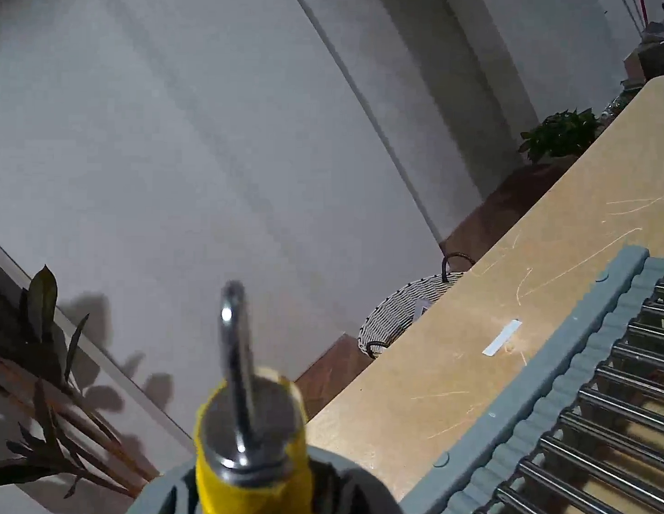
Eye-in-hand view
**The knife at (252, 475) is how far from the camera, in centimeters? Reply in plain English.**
The knife at (252, 475) sits about 7 cm away.

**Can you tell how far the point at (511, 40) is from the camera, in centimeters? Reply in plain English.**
It's 199 cm away.

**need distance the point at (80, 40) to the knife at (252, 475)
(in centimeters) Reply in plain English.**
My estimate is 172 cm.

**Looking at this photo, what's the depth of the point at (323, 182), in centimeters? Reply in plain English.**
About 165 cm.

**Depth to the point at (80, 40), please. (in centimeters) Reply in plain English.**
About 138 cm from the camera.

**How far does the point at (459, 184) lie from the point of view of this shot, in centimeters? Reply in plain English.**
220 cm, roughly.

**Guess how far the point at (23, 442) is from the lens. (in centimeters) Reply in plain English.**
Approximately 121 cm.

